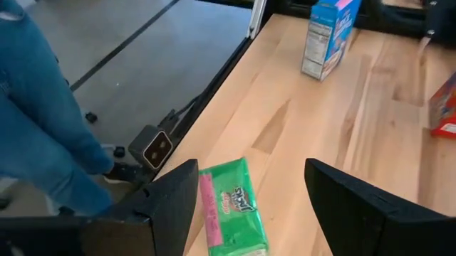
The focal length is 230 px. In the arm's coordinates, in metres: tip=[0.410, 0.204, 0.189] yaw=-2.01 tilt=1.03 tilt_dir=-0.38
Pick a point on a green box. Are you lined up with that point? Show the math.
Green box: at (231, 206)
Where the gripper would land if lowered straight down: (256, 216)
Error right in the picture: about -0.018 m
Error up in the picture: about 0.007 m
Picture right, in the arm's axes = (cos(yaw), sin(yaw)) = (cos(-2.01), sin(-2.01)) = (-0.425, -0.905)
Picture up, in the arm's axes = (-sin(yaw), cos(yaw)) = (0.905, -0.425)
Move = error right * picture right + error up * picture up = -0.018 * (-0.425, -0.905) + 0.007 * (0.905, -0.425) = (0.014, 0.013) m
New position = tip + move = (0.410, 0.204) + (0.014, 0.013) = (0.424, 0.217) m
Length of the move = sqrt(0.014^2 + 0.013^2) = 0.019 m
Lined up (within 0.02 m)? 0.019 < 0.02, so yes
